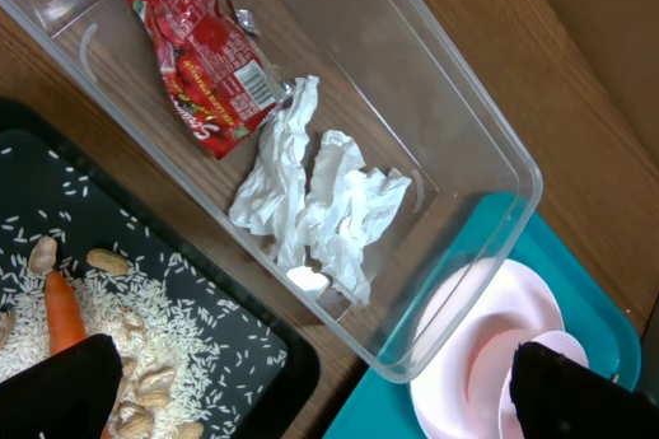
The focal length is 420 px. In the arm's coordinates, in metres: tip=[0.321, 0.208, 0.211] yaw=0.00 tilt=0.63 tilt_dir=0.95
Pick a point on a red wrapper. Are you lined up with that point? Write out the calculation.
Red wrapper: at (208, 64)
Where the gripper would land, going straight down: (195, 269)
Gap right in the picture ≈ 0.002 m
Gap up in the picture ≈ 0.142 m
Picture right, in the arm's axes = (cos(yaw), sin(yaw)) = (cos(0.00), sin(0.00)) = (1.000, 0.000)
Picture up, in the arm's axes = (-sin(yaw), cos(yaw)) = (0.000, 1.000)
Move = gap right × picture right + gap up × picture up = 0.002 × (1.000, 0.000) + 0.142 × (0.000, 1.000) = (0.002, 0.142) m
Goal = tip + move = (0.321, 0.208) + (0.002, 0.142) = (0.323, 0.350) m
Length of the move = √(0.002² + 0.142²) = 0.142 m
Lined up (within 0.02 m)? 0.142 ≥ 0.02, so no
